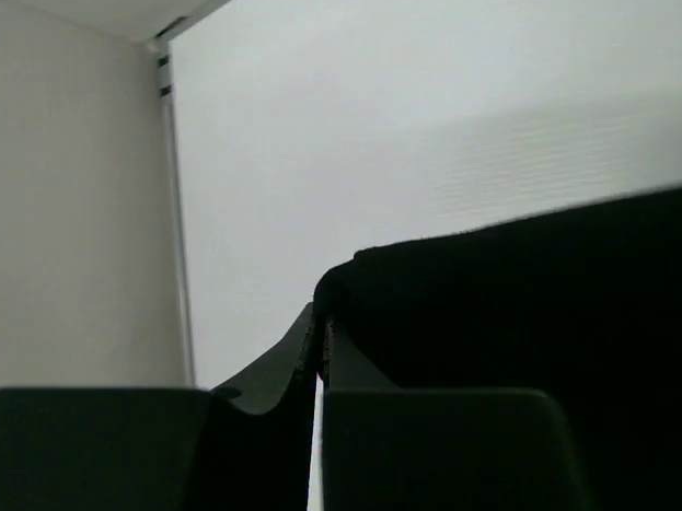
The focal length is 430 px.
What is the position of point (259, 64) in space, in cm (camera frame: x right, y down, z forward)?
(-6.0, -14.3, 32.1)

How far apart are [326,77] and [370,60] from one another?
1.34 inches

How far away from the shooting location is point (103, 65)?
1.319 ft

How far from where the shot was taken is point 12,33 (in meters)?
0.35

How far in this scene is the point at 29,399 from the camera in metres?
0.03

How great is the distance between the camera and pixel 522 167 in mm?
211

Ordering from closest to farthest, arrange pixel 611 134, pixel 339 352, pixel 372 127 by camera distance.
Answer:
1. pixel 339 352
2. pixel 611 134
3. pixel 372 127

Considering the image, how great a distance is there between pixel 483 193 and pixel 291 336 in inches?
5.96

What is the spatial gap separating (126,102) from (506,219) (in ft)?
1.25

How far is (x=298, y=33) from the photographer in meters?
0.30

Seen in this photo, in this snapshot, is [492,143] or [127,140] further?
[127,140]

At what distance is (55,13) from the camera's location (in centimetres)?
36.3

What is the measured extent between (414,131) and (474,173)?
44mm

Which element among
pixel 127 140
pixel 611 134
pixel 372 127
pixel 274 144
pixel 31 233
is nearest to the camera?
pixel 611 134

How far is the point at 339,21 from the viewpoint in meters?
0.28

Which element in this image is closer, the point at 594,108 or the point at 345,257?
the point at 594,108

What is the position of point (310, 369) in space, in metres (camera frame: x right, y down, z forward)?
(-0.006, 0.024, 0.090)

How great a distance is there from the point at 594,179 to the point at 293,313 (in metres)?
0.20

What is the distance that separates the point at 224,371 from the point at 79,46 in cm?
31.8

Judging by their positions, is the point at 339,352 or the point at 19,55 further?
the point at 19,55

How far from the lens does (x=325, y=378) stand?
85 mm

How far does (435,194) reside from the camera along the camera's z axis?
23.9 cm

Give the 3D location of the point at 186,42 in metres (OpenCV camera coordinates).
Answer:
(-0.135, -0.186, 0.374)
